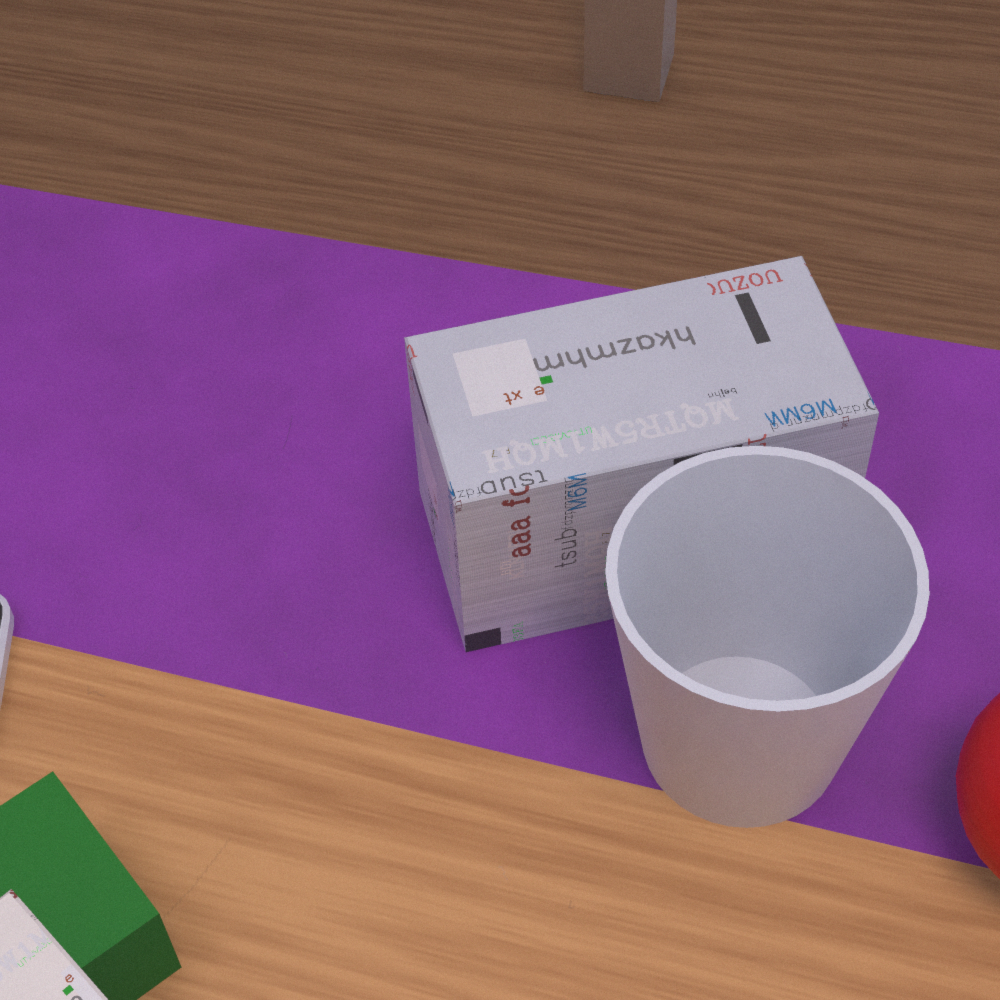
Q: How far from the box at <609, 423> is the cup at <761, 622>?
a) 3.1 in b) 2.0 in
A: a
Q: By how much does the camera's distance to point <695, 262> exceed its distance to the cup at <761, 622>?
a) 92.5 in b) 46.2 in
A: b
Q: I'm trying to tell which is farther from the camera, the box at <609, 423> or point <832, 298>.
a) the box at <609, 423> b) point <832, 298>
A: b
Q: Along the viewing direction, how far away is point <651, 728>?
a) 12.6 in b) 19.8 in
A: b
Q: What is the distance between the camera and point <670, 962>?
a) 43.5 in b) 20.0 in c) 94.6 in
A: b
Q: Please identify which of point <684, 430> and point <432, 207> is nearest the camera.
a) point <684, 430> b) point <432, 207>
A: a
